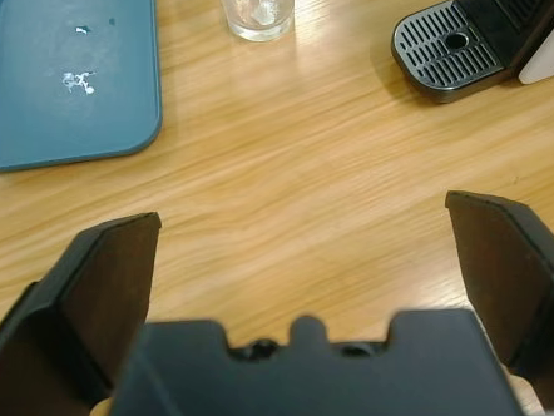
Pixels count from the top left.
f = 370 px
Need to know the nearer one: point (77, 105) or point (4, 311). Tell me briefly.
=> It's point (4, 311).
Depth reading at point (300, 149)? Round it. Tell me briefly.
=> The depth is 0.33 metres.
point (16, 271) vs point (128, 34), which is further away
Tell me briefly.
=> Probably point (128, 34).
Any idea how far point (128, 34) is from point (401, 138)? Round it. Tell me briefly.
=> It comes to 0.27 metres.
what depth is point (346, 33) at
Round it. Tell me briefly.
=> Looks like 0.37 metres.
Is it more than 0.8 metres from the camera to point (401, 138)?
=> Nope
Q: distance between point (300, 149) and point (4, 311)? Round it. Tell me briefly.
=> Looks like 0.27 metres.
